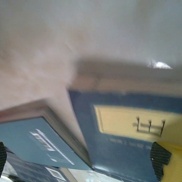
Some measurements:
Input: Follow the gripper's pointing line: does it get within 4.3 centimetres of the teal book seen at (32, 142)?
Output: No.
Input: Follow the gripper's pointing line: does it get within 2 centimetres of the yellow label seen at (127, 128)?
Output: No.
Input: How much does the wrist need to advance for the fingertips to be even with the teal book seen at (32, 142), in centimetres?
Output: 6.6 centimetres.
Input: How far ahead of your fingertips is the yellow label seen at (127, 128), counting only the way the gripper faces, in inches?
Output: 0.3 inches.
